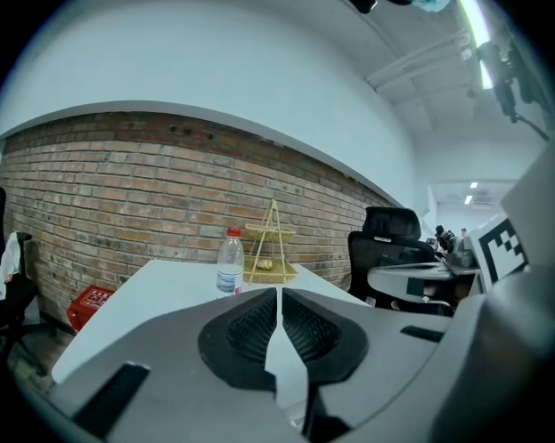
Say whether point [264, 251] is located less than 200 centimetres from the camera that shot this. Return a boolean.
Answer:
true
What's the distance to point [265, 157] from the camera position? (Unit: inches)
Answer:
27.1 inches
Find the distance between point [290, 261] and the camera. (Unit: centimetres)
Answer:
80.5 centimetres
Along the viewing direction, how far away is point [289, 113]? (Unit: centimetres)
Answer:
58.0 centimetres
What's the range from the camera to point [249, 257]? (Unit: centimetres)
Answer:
64.8 centimetres
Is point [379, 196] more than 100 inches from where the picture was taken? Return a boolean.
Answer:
false
